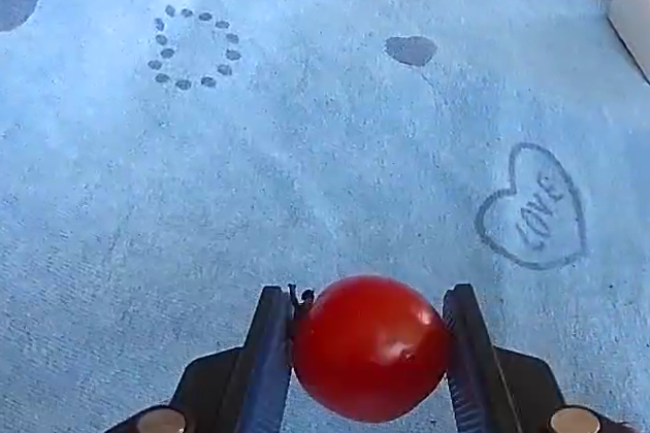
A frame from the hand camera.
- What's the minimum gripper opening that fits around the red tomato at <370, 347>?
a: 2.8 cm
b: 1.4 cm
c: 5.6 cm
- a
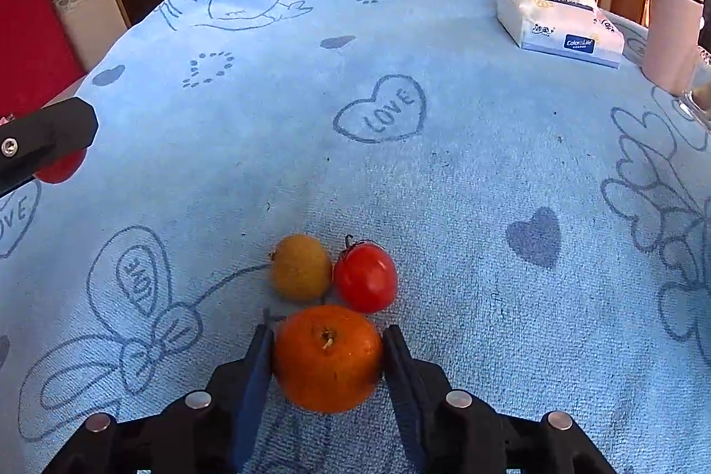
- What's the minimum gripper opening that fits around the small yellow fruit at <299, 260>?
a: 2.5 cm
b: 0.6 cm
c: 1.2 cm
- a
